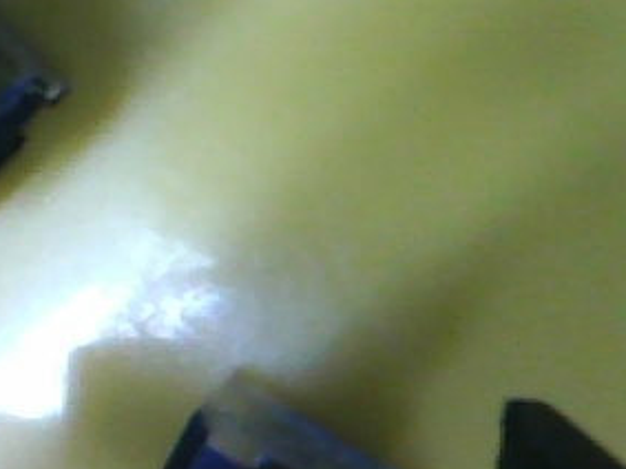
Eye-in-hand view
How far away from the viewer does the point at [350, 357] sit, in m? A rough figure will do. Measured from the camera, the point at [350, 357] is 0.15m away.
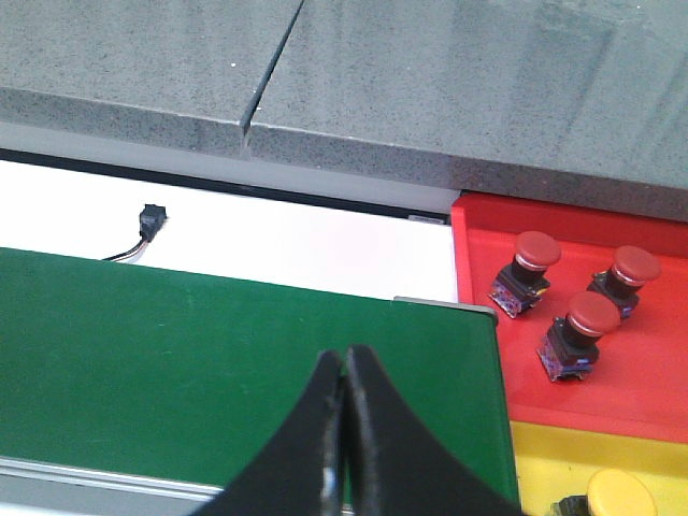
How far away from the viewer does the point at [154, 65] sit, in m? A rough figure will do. Measured from the camera, the point at [154, 65] is 0.56m away.
